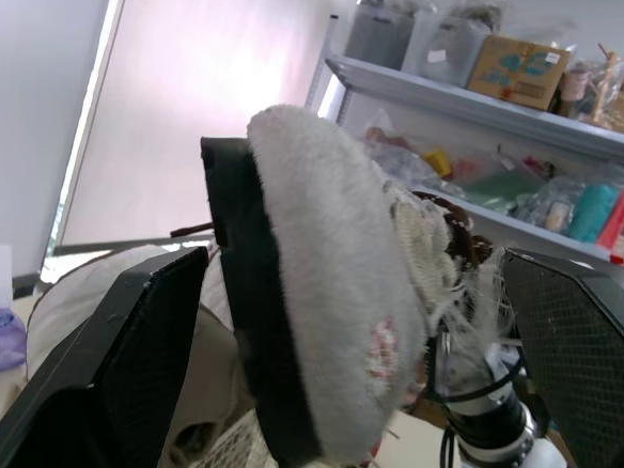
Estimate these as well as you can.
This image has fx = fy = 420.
**Question:** What distance is the point at (293, 380) from the camera at? (Unit: inches) Round it. Reply in plain English.
**Answer:** Estimated at 3 inches.

**Question:** Looking at this photo, is the point at (123, 320) farther from the camera than the point at (612, 259)?
**Answer:** No.

**Question:** Less than 7.7 inches between the lens and the point at (302, 259)?
**Answer:** Yes.

**Question:** depth of the point at (585, 270)
(Unit: inches) Round it. Reply in plain English.
**Answer:** Approximately 3 inches.

**Question:** please estimate depth for the point at (143, 283)
(Unit: inches) Round it. Reply in plain English.
**Answer:** Close to 3 inches.

**Question:** Need depth of the point at (583, 429) from the camera. (Unit: inches) Round it. Reply in plain English.
**Answer:** I'd estimate 3 inches.

